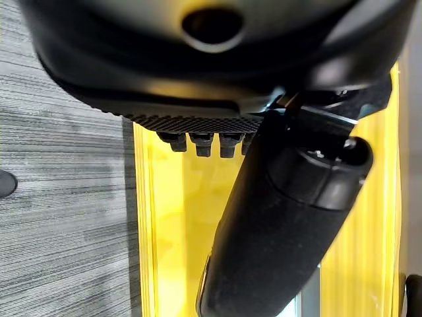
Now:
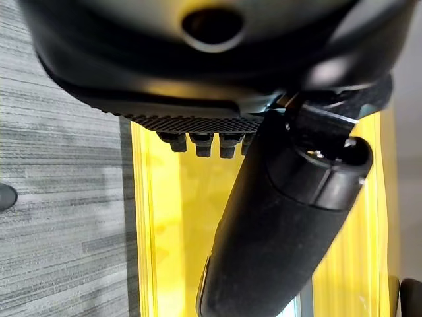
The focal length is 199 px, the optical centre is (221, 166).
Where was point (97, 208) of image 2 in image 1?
[98, 197]
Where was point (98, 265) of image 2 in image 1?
[100, 253]
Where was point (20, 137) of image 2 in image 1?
[20, 123]
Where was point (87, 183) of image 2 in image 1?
[88, 172]
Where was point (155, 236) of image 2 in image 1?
[156, 227]
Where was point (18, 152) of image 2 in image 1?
[18, 139]
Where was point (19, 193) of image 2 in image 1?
[19, 180]
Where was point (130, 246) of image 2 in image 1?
[131, 236]
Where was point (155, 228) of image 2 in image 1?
[157, 218]
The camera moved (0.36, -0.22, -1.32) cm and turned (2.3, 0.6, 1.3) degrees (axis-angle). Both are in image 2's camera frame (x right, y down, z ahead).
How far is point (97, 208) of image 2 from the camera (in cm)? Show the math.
Same point in image 1: (98, 197)
Lens distortion: small
Corrected for the turn = (98, 197) rotated by (-2.3, -0.6, -1.3) degrees = (95, 208)
Shift in x = 95 - 97 = -2 px, too small to triangulate
Estimated depth ~ 54.3 cm
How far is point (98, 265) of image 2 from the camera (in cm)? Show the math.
Same point in image 1: (100, 253)
Lens distortion: small
Corrected for the turn = (100, 253) rotated by (-2.3, -0.6, -1.3) degrees = (97, 266)
Shift in x = 97 - 98 = -1 px, too small to triangulate
Estimated depth ~ 54.0 cm
